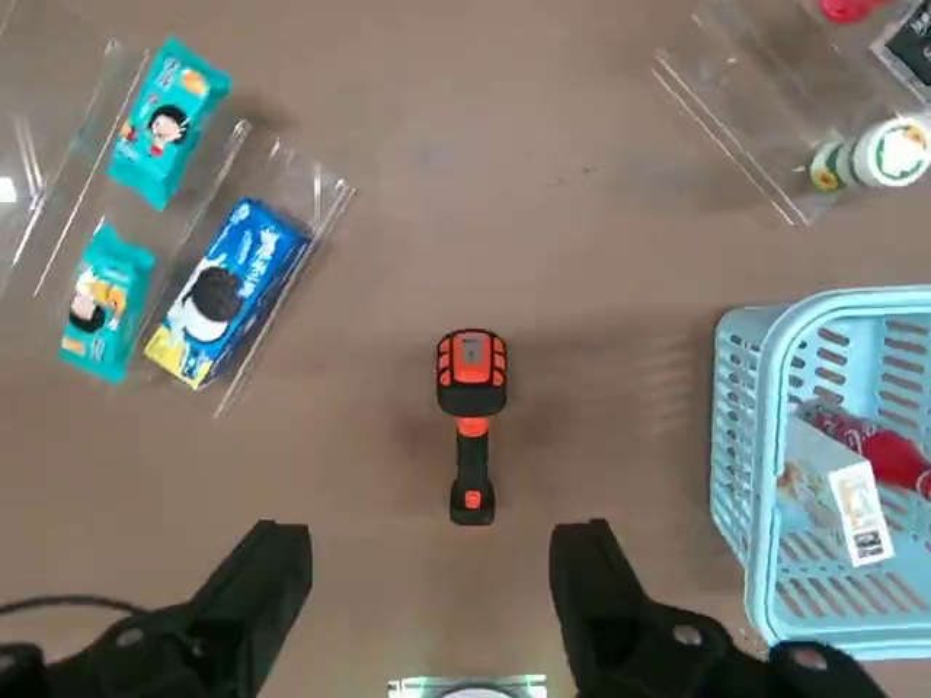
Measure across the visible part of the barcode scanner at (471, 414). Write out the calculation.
Physical size ≈ 20.1 cm
Edge pixels: (471, 329), (471, 524)
Size in pixels = 524 − 329 = 195 px
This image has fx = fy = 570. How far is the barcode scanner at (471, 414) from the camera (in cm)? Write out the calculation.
Distance = focal length × physical size / size in pixels = 570 × 20.1 / 195 = 58.8 cm
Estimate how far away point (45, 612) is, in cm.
68.3
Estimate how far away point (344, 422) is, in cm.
63.0
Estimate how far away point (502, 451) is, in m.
0.64
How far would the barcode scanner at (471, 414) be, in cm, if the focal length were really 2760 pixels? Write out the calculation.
Distance = focal length × physical size / size in pixels = 2760 × 20.1 / 195 = 284.5 cm
